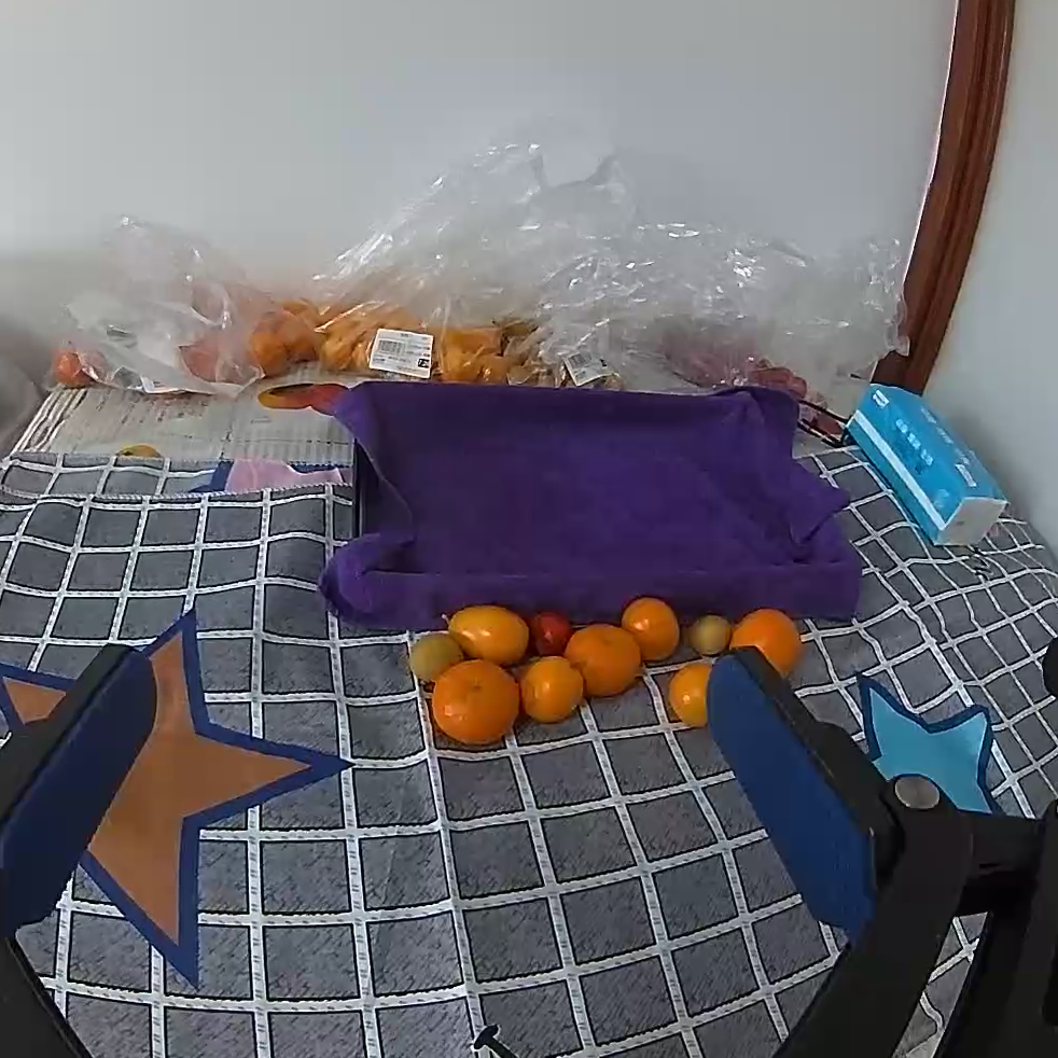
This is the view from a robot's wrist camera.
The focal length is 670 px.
Should I advise someone starting from the blue tissue pack to search to the right in the image for the large orange seen at (477, 698)?
Answer: no
If the image is split into two equal columns numbered 0 and 1 from the left, which holds the blue tissue pack, column 1 or column 0?
Answer: column 1
If the items were numbered upward starting from the bottom of the picture, which of the blue tissue pack or the large orange seen at (477, 698) gets the larger number?
Answer: the blue tissue pack
